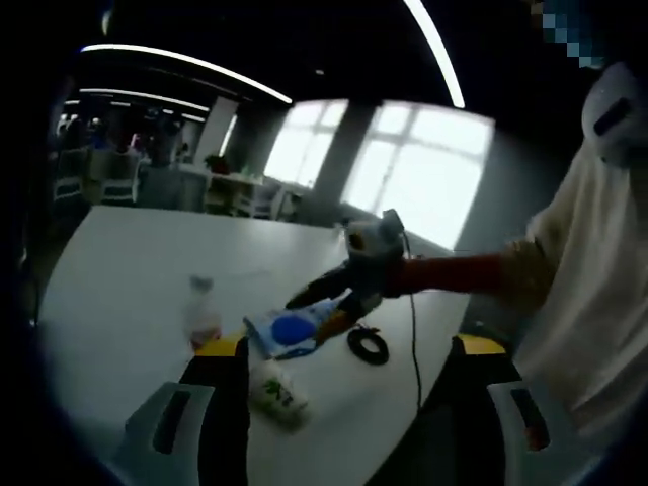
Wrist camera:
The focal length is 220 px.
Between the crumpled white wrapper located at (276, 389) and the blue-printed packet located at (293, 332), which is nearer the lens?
crumpled white wrapper
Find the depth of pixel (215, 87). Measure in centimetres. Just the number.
318.7
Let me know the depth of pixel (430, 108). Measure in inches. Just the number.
90.7
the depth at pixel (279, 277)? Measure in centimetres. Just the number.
66.7
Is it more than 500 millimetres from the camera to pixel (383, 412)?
no
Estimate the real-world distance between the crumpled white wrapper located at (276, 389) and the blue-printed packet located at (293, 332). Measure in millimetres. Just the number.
197
